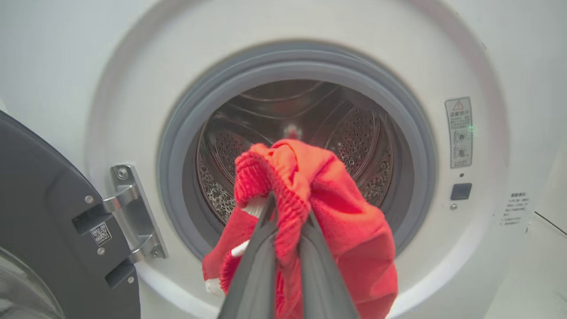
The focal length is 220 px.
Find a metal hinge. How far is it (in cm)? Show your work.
Pixel: (129, 198)
Edges: (111, 167), (146, 257)
Size in pixels = √((146 − 111)² + (257 − 167)²) = 97 px
Real size ≈ 12.2 cm
Depth = focal length × real size / size in pixels = 220 × 12.2 / 97 = 27.7 cm
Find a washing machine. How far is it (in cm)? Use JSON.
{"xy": [416, 84], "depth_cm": 21.0}
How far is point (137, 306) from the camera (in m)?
0.26
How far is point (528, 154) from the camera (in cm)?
21.3
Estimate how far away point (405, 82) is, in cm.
20.9
